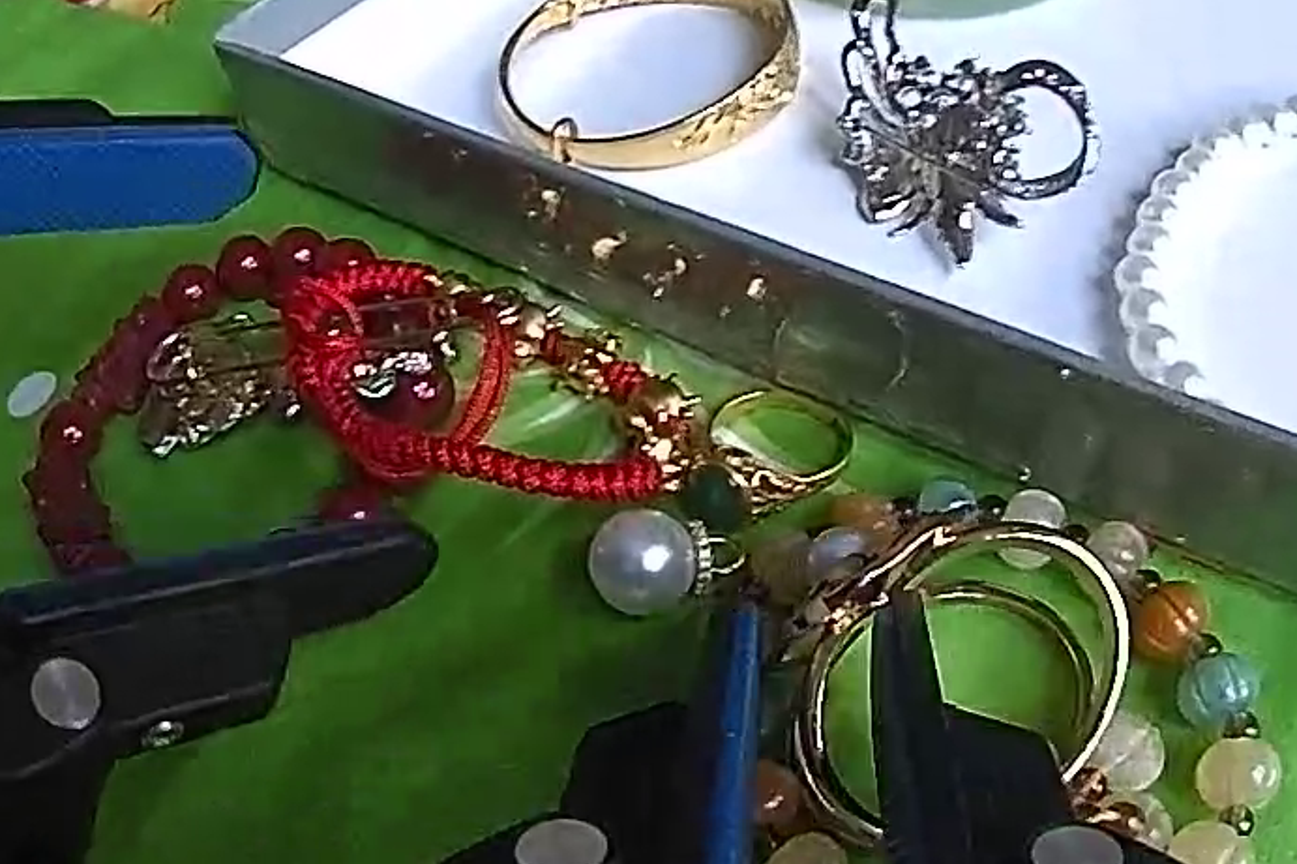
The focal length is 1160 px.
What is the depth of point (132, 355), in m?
0.180
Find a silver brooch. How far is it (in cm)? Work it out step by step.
Location: (928, 137)
Edge pixels: (904, 230), (981, 64)
Size in pixels = √((981 − 904)² + (230 − 64)²) = 183 px
Actual size ≈ 3.0 cm
Depth = focal length × actual size ÷ size in pixels = 1160 × 3.0 ÷ 183 = 19.0 cm
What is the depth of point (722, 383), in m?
0.172
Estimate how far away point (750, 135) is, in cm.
20.5
